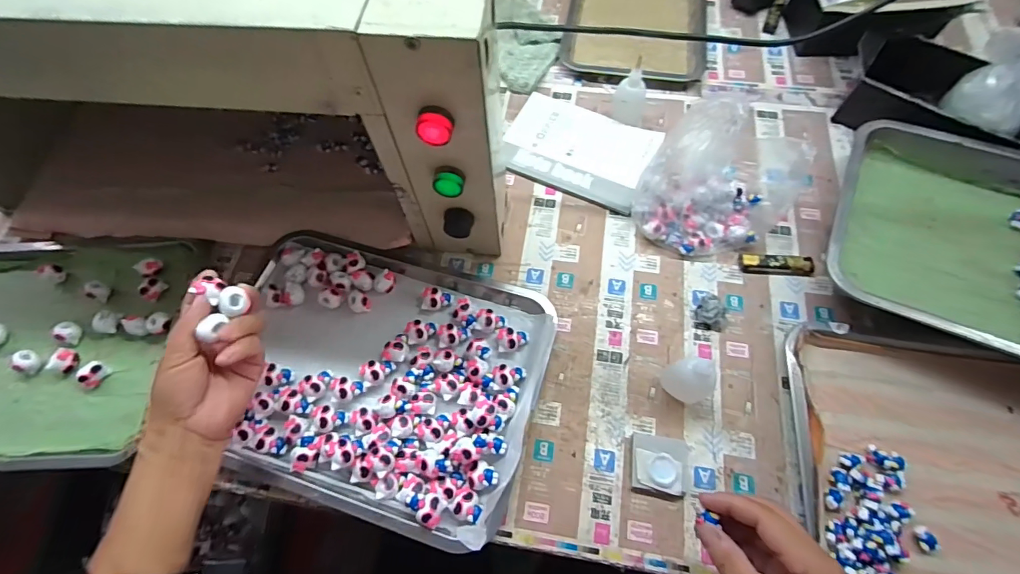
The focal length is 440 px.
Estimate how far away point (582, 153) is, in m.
0.593
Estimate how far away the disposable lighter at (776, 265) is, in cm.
51.8
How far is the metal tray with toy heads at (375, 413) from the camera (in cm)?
46.6
